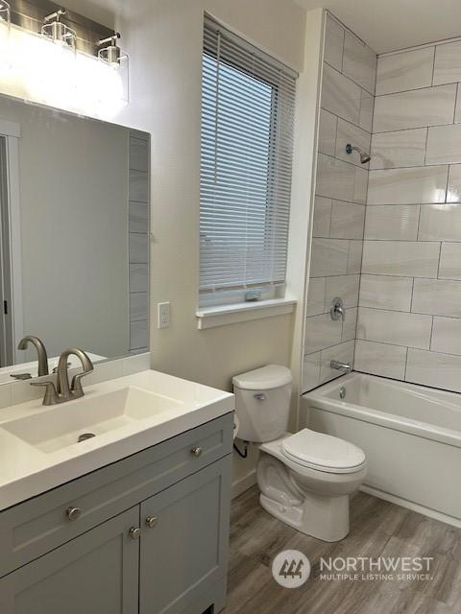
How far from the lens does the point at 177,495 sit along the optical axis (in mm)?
1583

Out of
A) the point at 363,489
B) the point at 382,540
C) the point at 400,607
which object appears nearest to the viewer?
the point at 400,607

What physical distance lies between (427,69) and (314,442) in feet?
8.23

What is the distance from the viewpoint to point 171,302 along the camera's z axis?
2133 millimetres

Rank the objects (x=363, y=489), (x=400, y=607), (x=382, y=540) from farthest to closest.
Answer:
(x=363, y=489)
(x=382, y=540)
(x=400, y=607)

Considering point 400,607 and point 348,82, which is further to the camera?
point 348,82

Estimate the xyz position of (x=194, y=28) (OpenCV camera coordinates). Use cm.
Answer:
(-16, -122, 205)

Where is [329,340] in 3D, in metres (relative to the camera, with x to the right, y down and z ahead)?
(0.68, 0.23, 3.22)

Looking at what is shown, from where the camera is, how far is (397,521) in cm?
255

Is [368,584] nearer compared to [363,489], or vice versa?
[368,584]

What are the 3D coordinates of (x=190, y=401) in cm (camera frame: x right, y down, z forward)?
(-14, 34, 169)

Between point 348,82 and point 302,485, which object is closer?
point 302,485

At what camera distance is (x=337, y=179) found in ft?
9.97

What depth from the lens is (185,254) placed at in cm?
217

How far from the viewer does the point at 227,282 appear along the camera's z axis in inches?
98.7

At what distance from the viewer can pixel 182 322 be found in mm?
2211

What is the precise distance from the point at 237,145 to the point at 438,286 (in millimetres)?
1688

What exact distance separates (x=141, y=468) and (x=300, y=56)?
245 centimetres

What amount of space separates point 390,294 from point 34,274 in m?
2.52

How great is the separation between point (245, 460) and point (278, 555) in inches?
24.8

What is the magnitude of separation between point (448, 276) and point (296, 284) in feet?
3.44

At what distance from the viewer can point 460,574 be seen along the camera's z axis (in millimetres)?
2146

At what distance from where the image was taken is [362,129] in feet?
10.6
